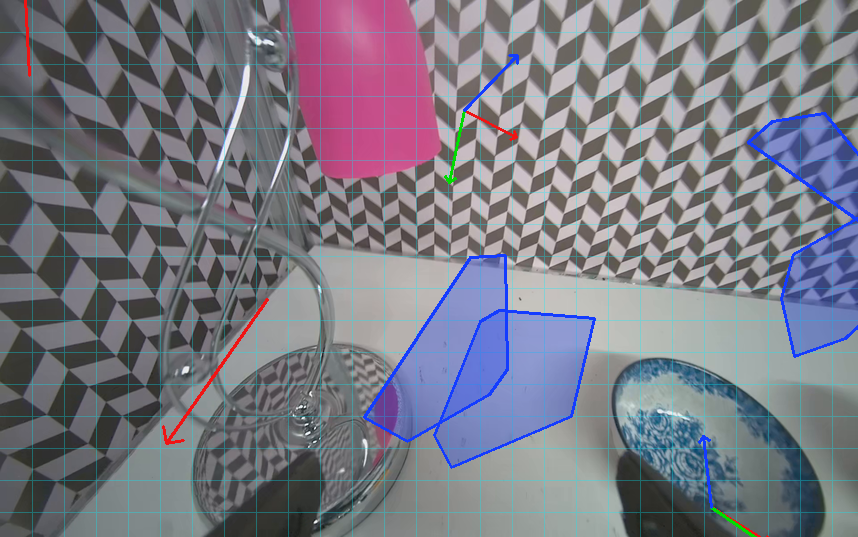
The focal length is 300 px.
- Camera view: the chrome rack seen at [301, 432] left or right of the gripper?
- Left.
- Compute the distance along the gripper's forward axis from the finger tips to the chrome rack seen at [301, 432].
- 0.09 m.
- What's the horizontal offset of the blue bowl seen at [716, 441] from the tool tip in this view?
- Right: 0.20 m.
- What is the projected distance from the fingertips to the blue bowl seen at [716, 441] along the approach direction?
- 0.09 m.
